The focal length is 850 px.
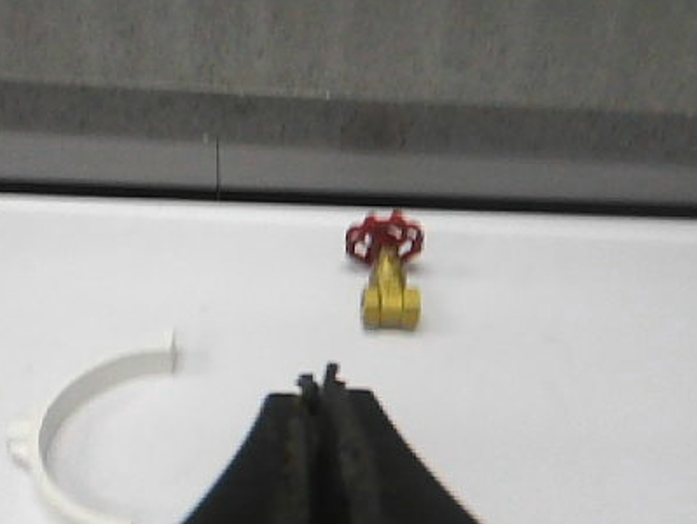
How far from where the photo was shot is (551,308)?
0.551 meters

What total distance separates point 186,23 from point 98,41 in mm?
58

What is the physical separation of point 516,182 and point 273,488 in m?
0.549

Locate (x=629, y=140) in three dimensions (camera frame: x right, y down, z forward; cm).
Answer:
(19.1, -8.3, 59.3)

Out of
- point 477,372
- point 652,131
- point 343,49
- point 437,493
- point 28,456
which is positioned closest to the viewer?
point 437,493

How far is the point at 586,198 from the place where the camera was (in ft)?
2.085

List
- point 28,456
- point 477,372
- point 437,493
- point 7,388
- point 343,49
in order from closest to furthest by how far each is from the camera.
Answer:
point 437,493 < point 28,456 < point 7,388 < point 477,372 < point 343,49

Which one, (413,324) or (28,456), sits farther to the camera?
(413,324)

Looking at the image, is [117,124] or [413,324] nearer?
[413,324]

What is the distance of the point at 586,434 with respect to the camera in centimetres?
47.1

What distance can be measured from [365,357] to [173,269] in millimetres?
142

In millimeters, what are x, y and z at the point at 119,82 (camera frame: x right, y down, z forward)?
(-150, -117, 555)

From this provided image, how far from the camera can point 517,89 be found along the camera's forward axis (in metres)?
0.572

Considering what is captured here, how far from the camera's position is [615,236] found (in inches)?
24.37

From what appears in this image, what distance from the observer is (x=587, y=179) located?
620 millimetres

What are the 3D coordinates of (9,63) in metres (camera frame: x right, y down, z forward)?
(-0.219, -0.128, 0.546)

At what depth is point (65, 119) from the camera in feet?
1.857

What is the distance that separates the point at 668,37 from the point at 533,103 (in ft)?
0.297

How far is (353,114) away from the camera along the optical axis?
1.874ft

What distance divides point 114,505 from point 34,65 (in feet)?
0.964

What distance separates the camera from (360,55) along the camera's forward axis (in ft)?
1.820

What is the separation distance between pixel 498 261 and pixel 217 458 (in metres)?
0.245

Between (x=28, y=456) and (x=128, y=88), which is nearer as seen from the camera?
(x=28, y=456)
